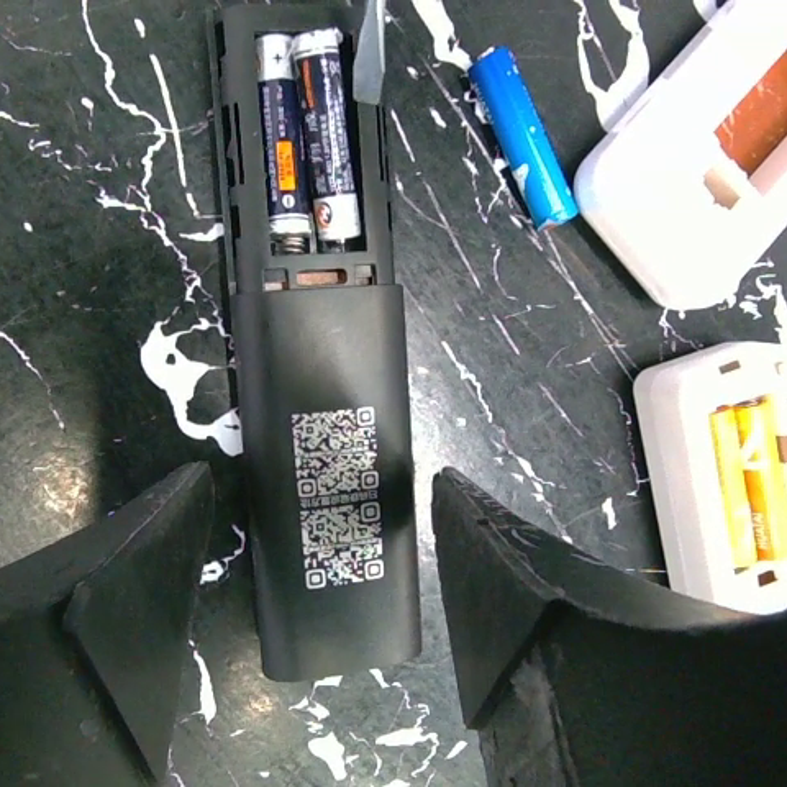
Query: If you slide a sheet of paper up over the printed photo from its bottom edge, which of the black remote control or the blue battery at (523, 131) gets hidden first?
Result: The black remote control
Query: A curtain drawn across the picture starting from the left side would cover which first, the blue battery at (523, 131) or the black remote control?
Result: The black remote control
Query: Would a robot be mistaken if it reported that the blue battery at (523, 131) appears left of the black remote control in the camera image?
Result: Yes
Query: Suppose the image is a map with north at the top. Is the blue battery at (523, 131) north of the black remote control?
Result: Yes
